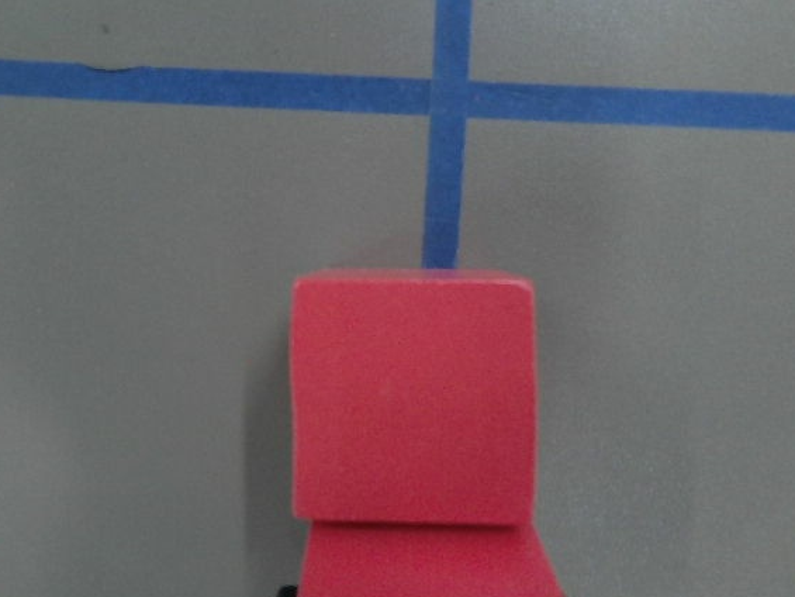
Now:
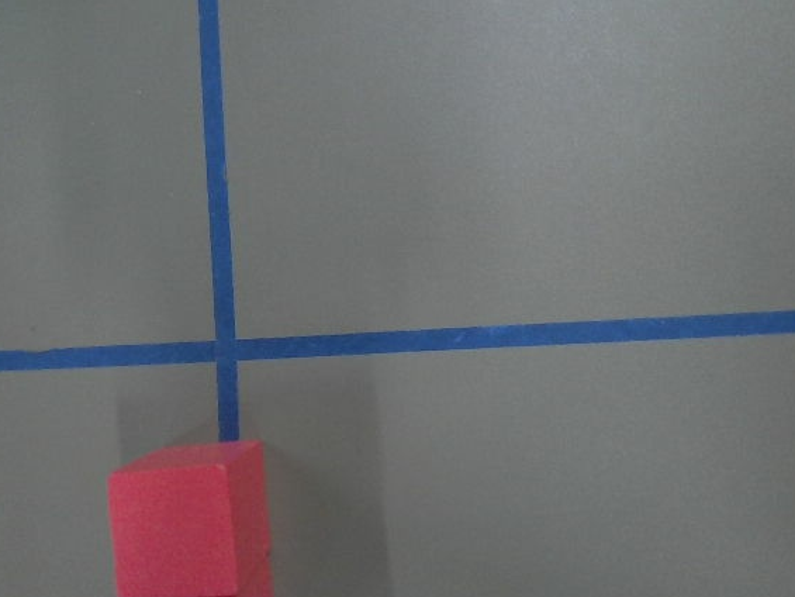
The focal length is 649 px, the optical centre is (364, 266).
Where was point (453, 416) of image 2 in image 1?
out of view
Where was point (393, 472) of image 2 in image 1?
[713, 325]
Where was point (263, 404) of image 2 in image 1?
[505, 196]
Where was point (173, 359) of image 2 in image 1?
[354, 105]
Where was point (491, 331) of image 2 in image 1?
out of view
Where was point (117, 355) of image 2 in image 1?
[255, 89]
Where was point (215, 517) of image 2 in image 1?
[503, 354]
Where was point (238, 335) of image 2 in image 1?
[471, 75]
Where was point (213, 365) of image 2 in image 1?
[426, 120]
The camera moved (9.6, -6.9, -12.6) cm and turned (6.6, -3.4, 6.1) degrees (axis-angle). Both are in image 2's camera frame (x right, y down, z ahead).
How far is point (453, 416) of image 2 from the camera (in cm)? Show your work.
Match in image 1: out of view, so can't triangulate
Depth ≈ 29.6 cm
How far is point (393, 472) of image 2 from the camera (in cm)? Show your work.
Match in image 1: (713, 325)
Lens distortion: small
Corrected for the turn = (713, 325) rotated by (-6.6, 3.4, -6.1) degrees = (778, 363)
Shift in x = 778 − 393 = 385 px
Pixels from centre = 778 − 364 = 414 px
Depth = (focal length × move right − pixels from centre × move ahead) / shift = (649 × 9.6 − 414 × (-12.6)) / 385 = (6230.4 − (-5216.4)) / 385 = 11446.8 / 385 = 29.7 cm
